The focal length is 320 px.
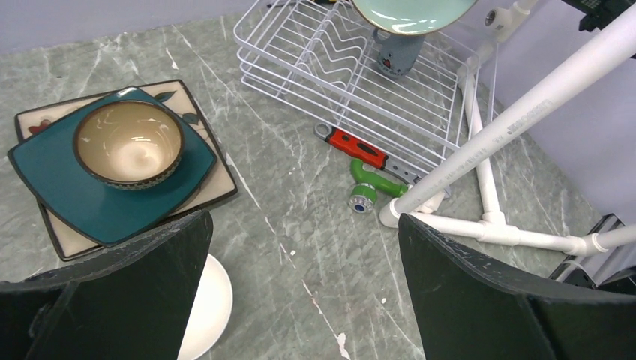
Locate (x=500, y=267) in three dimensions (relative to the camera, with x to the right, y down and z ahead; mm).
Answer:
(49, 23, 87)

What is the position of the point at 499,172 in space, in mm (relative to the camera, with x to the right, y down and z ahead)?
(352, -19, 622)

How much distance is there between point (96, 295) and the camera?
2.84 inches

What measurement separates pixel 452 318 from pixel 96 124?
41.6cm

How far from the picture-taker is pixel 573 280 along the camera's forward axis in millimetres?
544

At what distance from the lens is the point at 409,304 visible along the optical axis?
1.495 ft

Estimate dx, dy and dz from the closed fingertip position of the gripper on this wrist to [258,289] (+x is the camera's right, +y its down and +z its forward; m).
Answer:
(-0.068, 0.119, 0.261)

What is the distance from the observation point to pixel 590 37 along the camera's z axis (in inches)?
22.43

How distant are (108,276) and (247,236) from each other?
36.5cm

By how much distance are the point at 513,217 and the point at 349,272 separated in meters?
0.34

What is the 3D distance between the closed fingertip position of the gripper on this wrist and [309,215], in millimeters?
326

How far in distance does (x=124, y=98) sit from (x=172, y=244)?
1.333ft

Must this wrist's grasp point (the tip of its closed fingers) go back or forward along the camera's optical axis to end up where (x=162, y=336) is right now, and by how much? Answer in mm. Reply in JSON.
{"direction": "back", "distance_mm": 46}

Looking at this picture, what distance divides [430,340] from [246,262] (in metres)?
0.34

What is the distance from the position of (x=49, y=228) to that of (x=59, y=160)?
0.08 metres

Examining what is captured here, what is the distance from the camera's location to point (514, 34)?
664 mm

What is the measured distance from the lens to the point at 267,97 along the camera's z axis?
547 millimetres

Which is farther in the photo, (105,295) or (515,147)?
(515,147)

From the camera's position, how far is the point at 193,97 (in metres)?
0.51

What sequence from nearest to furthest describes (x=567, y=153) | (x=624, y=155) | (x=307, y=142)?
(x=307, y=142) → (x=624, y=155) → (x=567, y=153)

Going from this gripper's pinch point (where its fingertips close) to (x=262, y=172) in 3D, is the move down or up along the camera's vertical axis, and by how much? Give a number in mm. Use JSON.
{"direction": "up", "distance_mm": 32}

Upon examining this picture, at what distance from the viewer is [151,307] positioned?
0.10 meters

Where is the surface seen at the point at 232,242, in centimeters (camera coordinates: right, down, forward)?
(-11.1, 8.0, 42.7)

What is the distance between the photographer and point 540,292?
0.205 feet

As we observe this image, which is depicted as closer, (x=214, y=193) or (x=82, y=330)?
(x=82, y=330)

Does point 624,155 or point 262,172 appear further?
point 624,155

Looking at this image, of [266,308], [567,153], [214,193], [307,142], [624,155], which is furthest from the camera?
[567,153]
